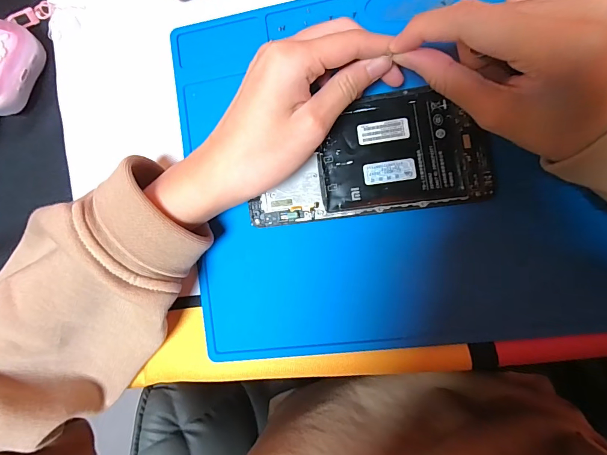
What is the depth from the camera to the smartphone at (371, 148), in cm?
22.8
